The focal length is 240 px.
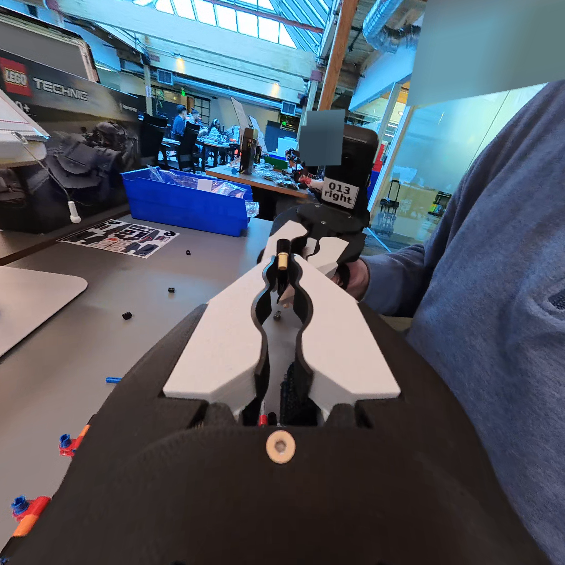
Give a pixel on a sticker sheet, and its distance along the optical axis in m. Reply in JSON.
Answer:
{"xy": [119, 237], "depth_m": 0.489}

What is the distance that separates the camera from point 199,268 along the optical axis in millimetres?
444

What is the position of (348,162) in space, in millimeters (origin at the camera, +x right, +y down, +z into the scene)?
(64, -116, 229)

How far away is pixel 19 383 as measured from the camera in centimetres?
20.9

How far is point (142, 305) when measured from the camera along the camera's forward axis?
1.076ft

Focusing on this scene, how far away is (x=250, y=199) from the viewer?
759 mm

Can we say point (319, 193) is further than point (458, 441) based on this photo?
Yes

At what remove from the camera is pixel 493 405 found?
19.3cm

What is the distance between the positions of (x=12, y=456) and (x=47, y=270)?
0.276 meters

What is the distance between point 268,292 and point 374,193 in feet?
15.486

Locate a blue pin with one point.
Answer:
(113, 379)

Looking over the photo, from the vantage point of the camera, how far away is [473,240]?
24.5 cm

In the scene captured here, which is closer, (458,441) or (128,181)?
(458,441)

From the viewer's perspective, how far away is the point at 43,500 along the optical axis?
0.445 ft

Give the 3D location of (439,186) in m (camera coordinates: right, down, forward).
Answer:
(2.016, -1.235, 3.038)

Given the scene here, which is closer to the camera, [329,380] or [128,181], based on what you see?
[329,380]

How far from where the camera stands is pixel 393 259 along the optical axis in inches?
14.34

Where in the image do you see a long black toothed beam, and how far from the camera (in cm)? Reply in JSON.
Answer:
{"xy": [282, 248], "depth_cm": 14.5}

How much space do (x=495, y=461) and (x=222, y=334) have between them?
0.247 metres

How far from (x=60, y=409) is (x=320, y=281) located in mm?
247
